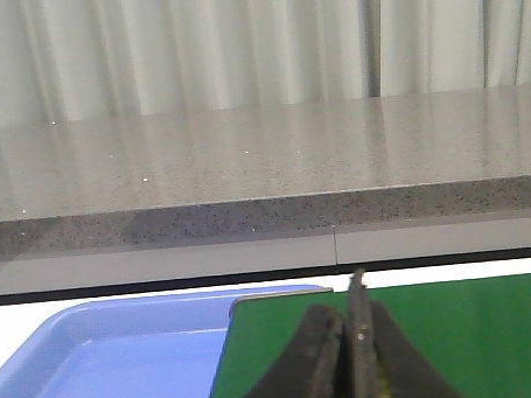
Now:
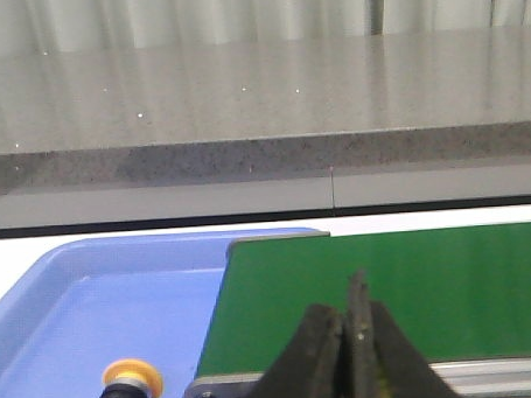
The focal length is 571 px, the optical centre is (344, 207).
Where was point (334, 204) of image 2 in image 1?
[337, 261]
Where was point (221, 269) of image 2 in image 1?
[224, 328]
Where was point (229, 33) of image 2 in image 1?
[232, 99]
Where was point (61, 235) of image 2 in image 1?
[64, 299]
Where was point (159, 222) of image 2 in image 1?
[162, 283]
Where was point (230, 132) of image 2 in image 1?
[233, 192]
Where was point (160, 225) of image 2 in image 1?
[163, 287]
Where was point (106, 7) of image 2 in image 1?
[114, 78]
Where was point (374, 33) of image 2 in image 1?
[372, 95]
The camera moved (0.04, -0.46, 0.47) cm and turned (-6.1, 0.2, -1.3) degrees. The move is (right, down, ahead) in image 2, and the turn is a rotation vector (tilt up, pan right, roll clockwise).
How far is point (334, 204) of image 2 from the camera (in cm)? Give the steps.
Match in image 1: (337, 261)
Lens distortion: small
Corrected for the turn = (337, 261) rotated by (6.1, -0.2, 1.3) degrees = (335, 200)
Disparity in y = 200 - 204 = -4 px, too small to triangulate
Estimated depth ~ 63.0 cm
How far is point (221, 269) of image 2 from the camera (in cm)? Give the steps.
Match in image 1: (224, 328)
Lens distortion: small
Corrected for the turn = (224, 328) rotated by (6.1, -0.2, 1.3) degrees = (222, 263)
Disparity in y = 263 - 269 = -6 px, too small to triangulate
Estimated depth ~ 53.8 cm
